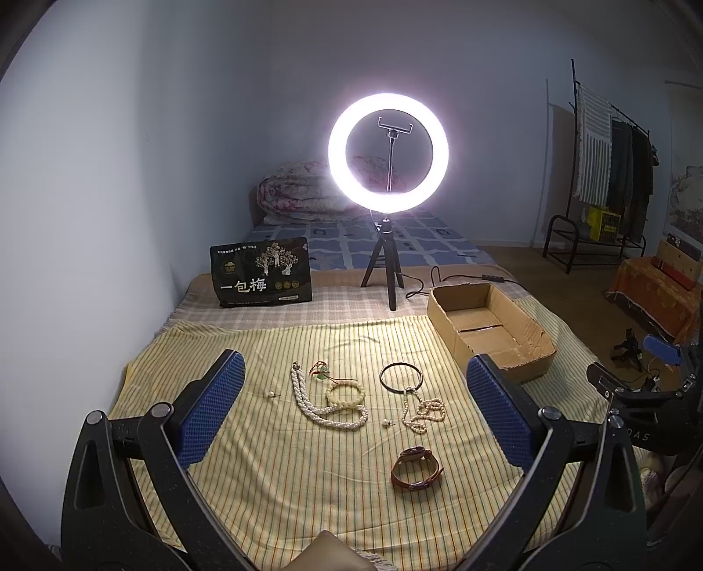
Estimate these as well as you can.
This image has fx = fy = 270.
Is the spot at (336, 508) more distant from the camera than 16 cm? (yes/no)
Yes.
Distance of the spot at (151, 252) from the lens? Give it in cm. No need to be exact. Number only.
49
dist the spot at (336, 508) to the spot at (389, 313)? Give it in cm. No need to be exact. Number only.
43
